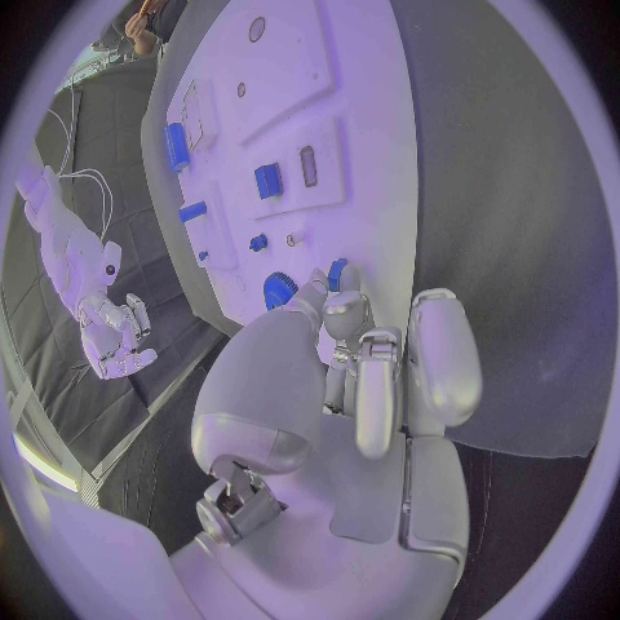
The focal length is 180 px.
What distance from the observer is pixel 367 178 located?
105 millimetres

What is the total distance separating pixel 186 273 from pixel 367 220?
1.898ft

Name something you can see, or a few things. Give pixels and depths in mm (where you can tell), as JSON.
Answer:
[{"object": "white task board", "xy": [362, 155], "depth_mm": 99}, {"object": "dark tabletop", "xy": [517, 258]}]

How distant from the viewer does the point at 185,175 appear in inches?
9.09

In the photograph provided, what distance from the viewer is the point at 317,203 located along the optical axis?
12.9 centimetres

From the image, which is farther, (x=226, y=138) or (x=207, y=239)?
(x=207, y=239)

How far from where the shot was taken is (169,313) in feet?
3.233

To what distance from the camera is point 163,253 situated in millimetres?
834

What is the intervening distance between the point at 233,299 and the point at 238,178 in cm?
20.8

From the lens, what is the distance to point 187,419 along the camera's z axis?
0.773 m

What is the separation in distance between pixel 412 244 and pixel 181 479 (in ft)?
3.257

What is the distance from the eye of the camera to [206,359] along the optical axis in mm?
1245

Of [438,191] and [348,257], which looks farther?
[348,257]

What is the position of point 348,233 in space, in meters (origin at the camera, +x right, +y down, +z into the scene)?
(0.029, -0.052, 0.136)

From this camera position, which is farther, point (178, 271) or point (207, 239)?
point (178, 271)

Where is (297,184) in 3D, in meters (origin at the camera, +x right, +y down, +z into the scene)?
(-0.012, -0.085, 0.129)

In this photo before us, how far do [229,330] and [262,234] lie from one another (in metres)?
0.334

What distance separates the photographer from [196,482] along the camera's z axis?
0.506 metres
